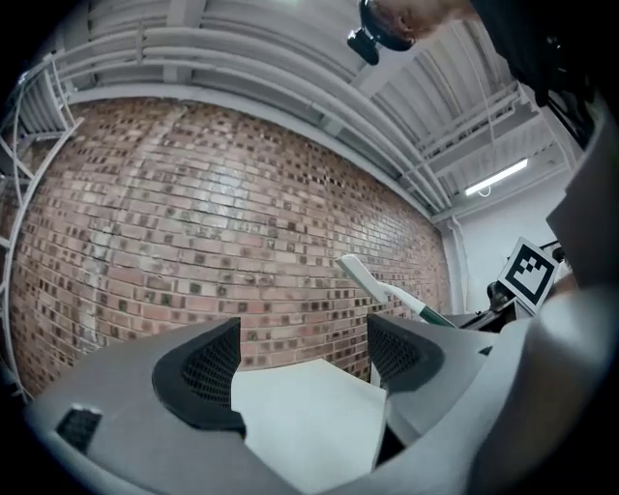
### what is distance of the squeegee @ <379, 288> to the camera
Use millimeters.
around 239 mm

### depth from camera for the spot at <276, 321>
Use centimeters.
around 62.0 cm

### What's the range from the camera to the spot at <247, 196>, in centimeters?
around 71.1 cm

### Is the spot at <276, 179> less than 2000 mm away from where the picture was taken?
yep

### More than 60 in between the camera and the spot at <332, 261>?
nope

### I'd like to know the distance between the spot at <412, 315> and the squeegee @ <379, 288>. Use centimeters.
around 156.5 cm

